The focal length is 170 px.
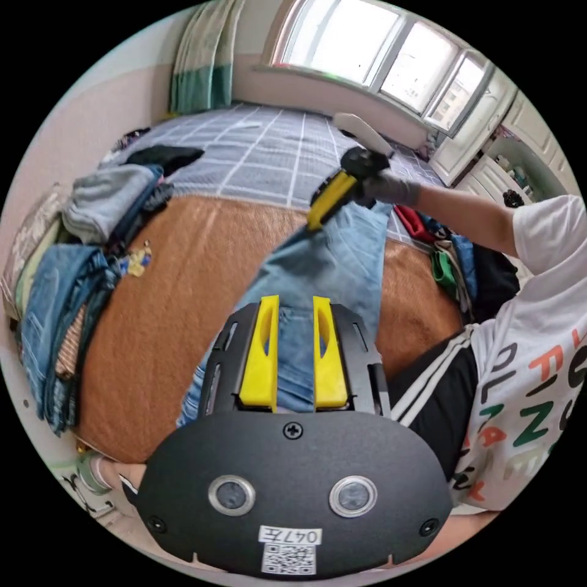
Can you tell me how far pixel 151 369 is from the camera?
1.119 feet

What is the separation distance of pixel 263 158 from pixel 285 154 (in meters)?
0.181

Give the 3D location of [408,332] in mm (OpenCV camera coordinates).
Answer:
(456, 130, 599)

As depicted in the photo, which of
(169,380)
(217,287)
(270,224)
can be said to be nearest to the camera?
(169,380)

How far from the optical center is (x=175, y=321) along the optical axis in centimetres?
40.5

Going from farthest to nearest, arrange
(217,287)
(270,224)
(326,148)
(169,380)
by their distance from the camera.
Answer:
(326,148) > (270,224) > (217,287) > (169,380)

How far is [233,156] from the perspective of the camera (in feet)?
2.423

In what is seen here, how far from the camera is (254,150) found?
2.651 ft

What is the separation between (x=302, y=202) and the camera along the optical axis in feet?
2.339

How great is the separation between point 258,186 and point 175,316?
25.88 inches

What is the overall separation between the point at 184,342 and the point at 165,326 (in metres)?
0.075

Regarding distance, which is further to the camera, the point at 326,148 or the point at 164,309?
the point at 326,148

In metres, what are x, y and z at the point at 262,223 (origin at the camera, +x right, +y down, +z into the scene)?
(-0.129, -0.290, 0.605)

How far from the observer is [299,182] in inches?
30.45

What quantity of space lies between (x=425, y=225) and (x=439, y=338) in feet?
2.071

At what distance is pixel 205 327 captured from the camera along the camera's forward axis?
426 mm

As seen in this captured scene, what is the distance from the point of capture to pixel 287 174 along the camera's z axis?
0.777 m

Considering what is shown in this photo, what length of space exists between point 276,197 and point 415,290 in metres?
0.772

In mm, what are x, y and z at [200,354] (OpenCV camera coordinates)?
(-251, 142, 396)

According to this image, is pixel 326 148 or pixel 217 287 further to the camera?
pixel 326 148

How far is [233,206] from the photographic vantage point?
0.601 metres

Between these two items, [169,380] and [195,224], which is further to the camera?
[195,224]

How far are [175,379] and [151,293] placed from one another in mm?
260
